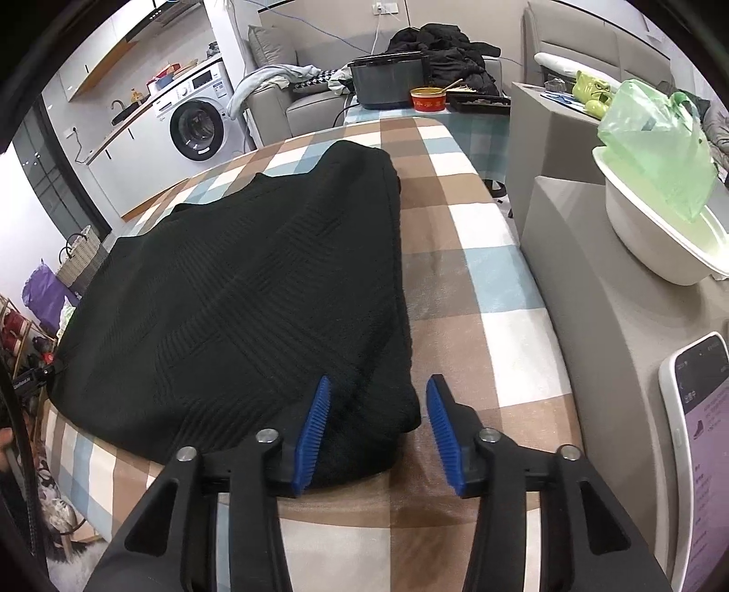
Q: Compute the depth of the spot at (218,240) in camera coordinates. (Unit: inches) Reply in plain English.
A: In this image, the depth of the spot at (218,240) is roughly 11.3 inches.
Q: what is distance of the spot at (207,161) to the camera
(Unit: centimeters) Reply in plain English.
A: The estimated depth of the spot at (207,161) from the camera is 167.6 centimeters.
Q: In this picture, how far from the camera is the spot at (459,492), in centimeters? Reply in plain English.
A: In camera coordinates, the spot at (459,492) has a depth of 6.4 centimeters.
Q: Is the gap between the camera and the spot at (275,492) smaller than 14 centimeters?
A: Yes
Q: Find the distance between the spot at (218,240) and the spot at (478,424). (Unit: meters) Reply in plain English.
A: The actual distance between the spot at (218,240) and the spot at (478,424) is close to 0.325 meters.
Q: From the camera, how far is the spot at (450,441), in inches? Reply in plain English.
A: Relative to the camera, the spot at (450,441) sits at a depth of 3.0 inches.
